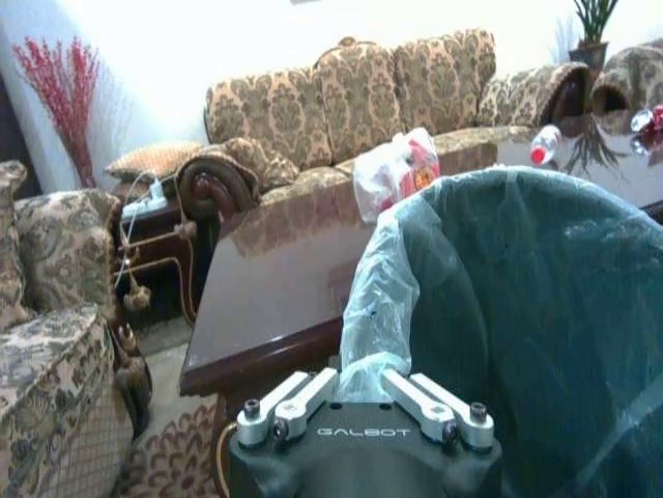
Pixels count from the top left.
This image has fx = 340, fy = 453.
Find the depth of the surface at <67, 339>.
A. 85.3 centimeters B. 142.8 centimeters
A. 85.3 centimeters
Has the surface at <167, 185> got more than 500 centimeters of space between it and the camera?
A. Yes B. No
B. No
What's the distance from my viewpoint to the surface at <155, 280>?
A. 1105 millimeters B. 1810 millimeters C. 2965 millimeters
B. 1810 millimeters
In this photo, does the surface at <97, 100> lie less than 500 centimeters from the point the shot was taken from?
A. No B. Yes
B. Yes
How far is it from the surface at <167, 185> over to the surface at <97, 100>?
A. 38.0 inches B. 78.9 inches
A. 38.0 inches
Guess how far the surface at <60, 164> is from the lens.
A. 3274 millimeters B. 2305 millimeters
B. 2305 millimeters
